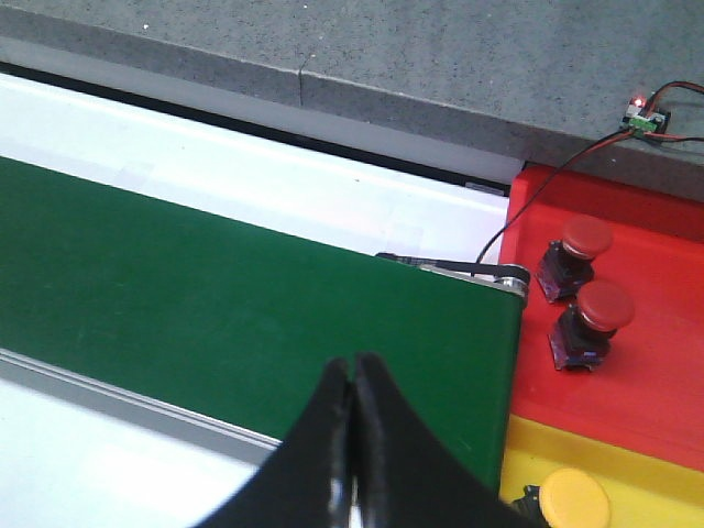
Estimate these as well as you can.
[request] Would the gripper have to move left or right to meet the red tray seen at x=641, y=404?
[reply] Right.
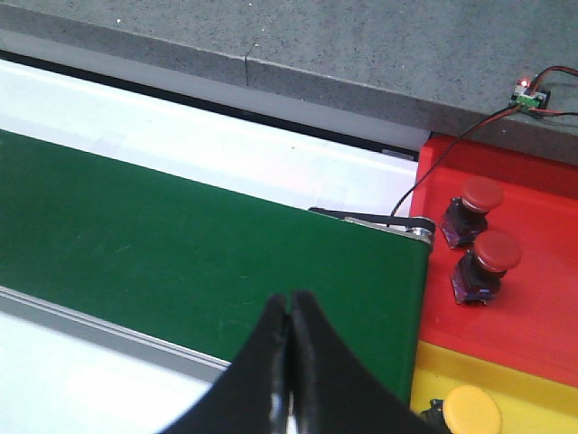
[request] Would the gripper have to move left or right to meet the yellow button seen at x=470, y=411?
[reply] Right.
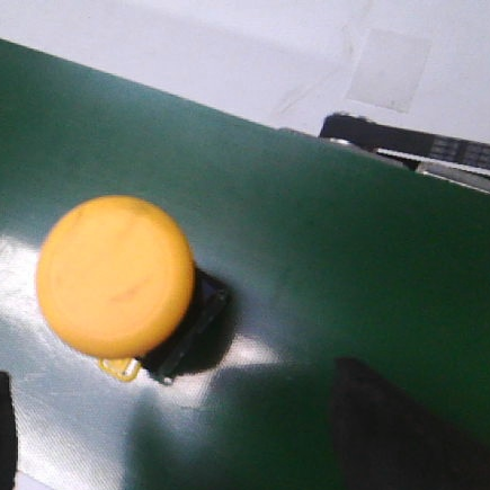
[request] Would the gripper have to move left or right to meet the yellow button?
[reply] Left.
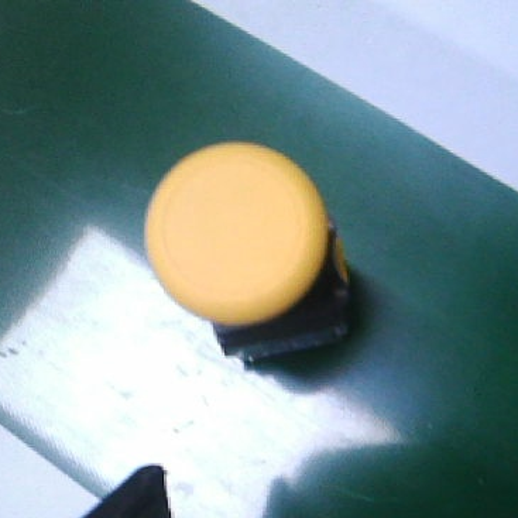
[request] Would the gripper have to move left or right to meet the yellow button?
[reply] Left.
